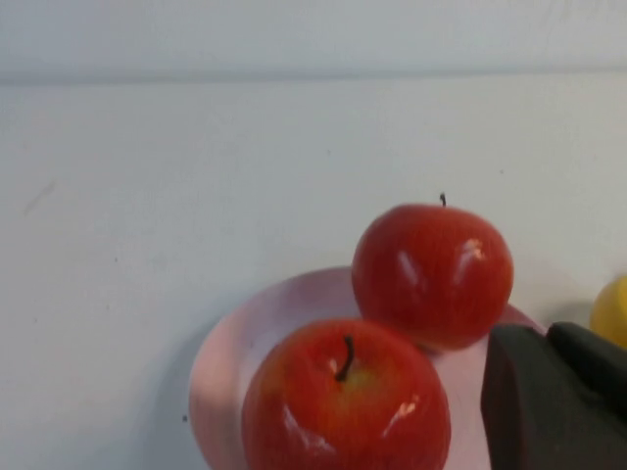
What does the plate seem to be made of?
It seems to be made of smooth plastic or ceramic.

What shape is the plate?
Round

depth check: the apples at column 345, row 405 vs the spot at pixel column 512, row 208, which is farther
The spot at pixel column 512, row 208

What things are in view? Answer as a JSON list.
["red apple", "red apple", "pink plate", "white table", "yellow object", "dark gripper"]

